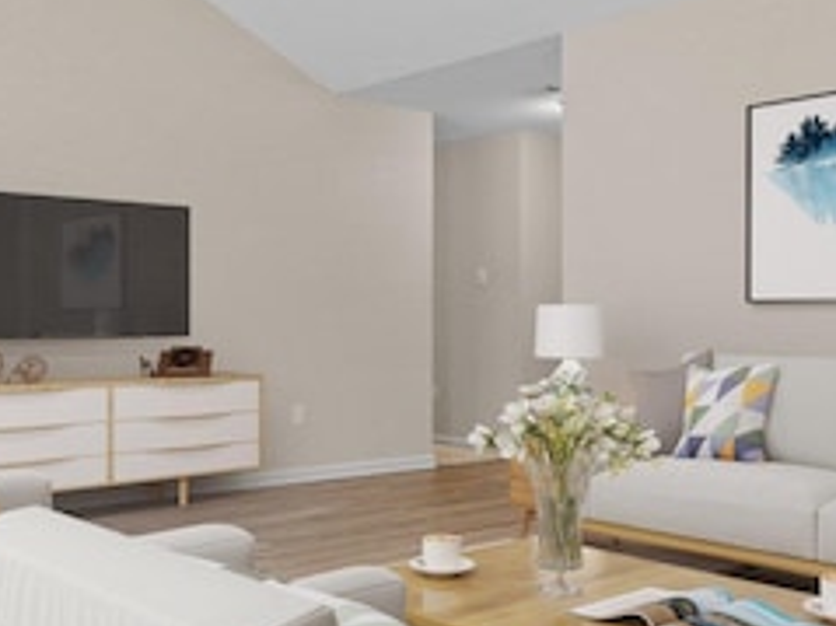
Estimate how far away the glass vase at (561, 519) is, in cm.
246.5
